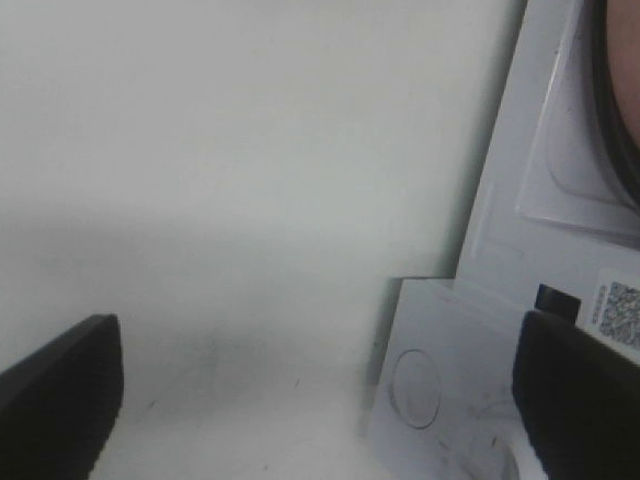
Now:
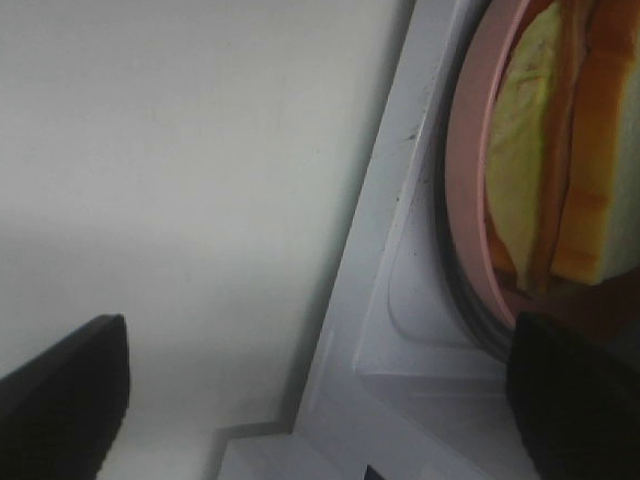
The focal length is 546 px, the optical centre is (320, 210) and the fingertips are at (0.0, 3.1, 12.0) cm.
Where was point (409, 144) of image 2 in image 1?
out of view
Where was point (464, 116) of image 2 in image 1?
out of view
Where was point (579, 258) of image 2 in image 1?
out of view
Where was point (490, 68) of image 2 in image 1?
out of view
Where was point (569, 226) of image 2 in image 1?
out of view
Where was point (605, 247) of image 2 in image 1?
out of view
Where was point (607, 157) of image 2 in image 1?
out of view
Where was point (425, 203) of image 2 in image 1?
[579, 60]
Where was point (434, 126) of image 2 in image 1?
out of view
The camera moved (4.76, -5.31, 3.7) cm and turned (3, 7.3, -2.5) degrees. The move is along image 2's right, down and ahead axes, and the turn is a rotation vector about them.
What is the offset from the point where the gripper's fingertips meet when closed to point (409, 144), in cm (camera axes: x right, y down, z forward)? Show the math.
In image 1: out of view, so can't triangulate
Estimated depth ≈ 24.8 cm
Right of the camera = (x − centre x) × depth ÷ focal length = (409 − 320) × 24.8 ÷ 546 = 4.0 cm
Down from the camera = (y − centre y) × depth ÷ focal length = (144 − 210) × 24.8 ÷ 546 = -3.0 cm
From the fingertips = (right, down, depth) − fingertips = (4.0, -3.0, 24.8) − (0.0, 3.1, 12.0) = (4.0, -6.1, 12.8) cm
Between the fingers? no
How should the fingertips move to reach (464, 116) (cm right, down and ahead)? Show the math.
In image 1: out of view, so can't triangulate
Estimated depth ≈ 23.1 cm
Right of the camera = (x − centre x) × depth ÷ focal length = (464 − 320) × 23.1 ÷ 546 = 6.1 cm
Down from the camera = (y − centre y) × depth ÷ focal length = (116 − 210) × 23.1 ÷ 546 = -4.0 cm
From the fingertips = (right, down, depth) − fingertips = (6.1, -4.0, 23.1) − (0.0, 3.1, 12.0) = (6.1, -7.1, 11.1) cm
Between the fingers? no
